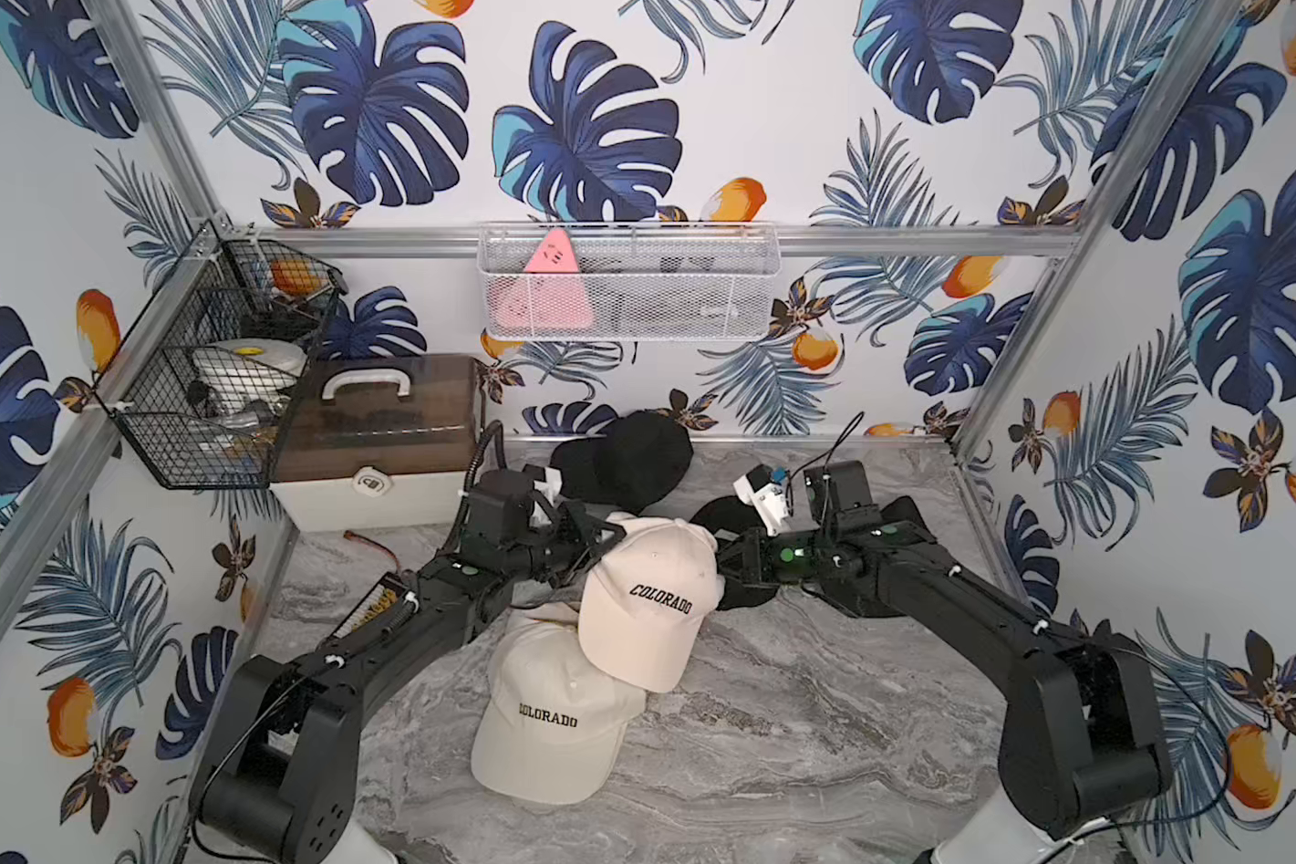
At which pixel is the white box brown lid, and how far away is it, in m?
(363, 432), 1.126 m
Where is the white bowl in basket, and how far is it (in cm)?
(258, 378), 81.8 cm
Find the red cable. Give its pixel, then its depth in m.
(348, 535), 1.105 m
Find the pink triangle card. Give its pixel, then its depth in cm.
(549, 295), 90.5 cm
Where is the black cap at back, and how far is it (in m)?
(627, 464), 1.126 m
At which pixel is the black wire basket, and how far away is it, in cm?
(207, 395), 85.4 cm
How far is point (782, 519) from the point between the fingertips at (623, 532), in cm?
19.5
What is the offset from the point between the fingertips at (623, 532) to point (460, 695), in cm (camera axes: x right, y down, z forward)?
-22.2, 22.6, 8.3
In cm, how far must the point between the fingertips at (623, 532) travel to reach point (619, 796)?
33.2
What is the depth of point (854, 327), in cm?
108.3
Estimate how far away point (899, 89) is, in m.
0.813
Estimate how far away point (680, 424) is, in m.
1.253
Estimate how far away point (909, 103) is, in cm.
82.8
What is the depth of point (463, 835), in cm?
82.4
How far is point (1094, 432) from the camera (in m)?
0.936
